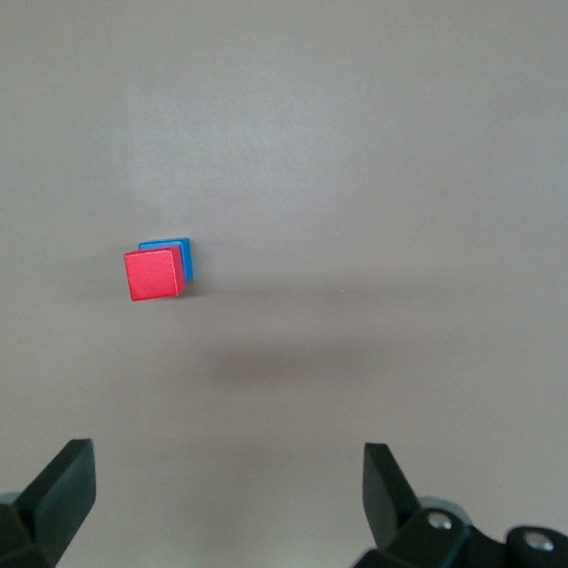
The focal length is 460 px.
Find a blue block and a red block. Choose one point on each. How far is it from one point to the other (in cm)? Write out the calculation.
Blue block: at (182, 247), depth: about 50.8 cm
Red block: at (154, 271), depth: about 45.0 cm
Difference across the image: about 3.3 cm
Depth difference = 50.8 - 45.0 = 5.8 cm
Straight-line distance = sqrt(difference across the image^2 + depth difference^2) = sqrt(3.3^2 + 5.8^2) = 6.7 cm
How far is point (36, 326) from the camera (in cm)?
56.9
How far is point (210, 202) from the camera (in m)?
0.545
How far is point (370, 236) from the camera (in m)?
0.553
